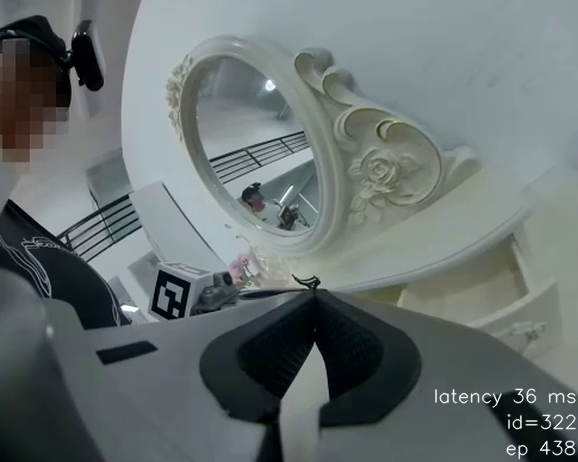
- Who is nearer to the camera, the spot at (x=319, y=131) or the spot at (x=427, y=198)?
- The spot at (x=427, y=198).
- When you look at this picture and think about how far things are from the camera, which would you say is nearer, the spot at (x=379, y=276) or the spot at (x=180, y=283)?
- The spot at (x=180, y=283).
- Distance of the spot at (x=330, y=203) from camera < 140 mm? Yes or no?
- No.
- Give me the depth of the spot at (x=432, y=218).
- 209 mm.
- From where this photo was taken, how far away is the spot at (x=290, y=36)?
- 215 mm.
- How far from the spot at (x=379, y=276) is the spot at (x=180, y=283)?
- 242 mm.
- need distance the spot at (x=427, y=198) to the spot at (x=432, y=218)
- 38 mm.
